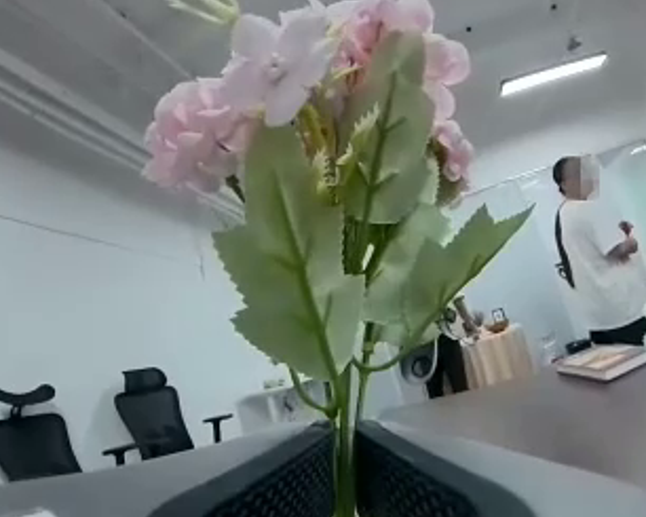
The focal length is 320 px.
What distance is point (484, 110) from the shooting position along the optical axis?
12.314 feet

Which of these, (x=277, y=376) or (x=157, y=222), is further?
(x=277, y=376)

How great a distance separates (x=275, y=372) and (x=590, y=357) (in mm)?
3439

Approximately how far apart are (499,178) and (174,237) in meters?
3.766

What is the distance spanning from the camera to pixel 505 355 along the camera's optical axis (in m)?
2.306

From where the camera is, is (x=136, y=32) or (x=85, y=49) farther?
(x=85, y=49)

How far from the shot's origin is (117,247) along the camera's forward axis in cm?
238.8

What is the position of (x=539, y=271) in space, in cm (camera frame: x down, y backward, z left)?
(14.5, -316.6, -244.9)

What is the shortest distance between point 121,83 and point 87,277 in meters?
1.782

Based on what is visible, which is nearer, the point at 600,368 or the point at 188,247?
the point at 600,368

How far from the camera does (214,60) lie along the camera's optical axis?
2.623 metres

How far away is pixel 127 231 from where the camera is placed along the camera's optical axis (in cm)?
254.9

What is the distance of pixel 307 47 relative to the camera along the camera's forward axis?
8.7 cm

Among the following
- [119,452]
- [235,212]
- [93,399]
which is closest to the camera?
[119,452]

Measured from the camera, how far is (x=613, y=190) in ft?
9.639

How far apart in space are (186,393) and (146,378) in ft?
1.835

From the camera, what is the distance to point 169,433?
6.308 ft

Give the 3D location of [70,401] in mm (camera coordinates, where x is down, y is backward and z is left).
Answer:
(870, -1593, 1557)

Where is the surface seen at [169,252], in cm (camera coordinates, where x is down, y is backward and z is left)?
(-6.1, -293.7, 147.4)

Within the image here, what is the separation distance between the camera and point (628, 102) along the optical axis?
2954 millimetres

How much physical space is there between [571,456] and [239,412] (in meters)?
3.100

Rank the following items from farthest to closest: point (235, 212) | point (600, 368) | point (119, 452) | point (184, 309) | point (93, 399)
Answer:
point (235, 212)
point (184, 309)
point (93, 399)
point (119, 452)
point (600, 368)

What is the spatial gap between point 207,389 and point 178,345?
0.486m
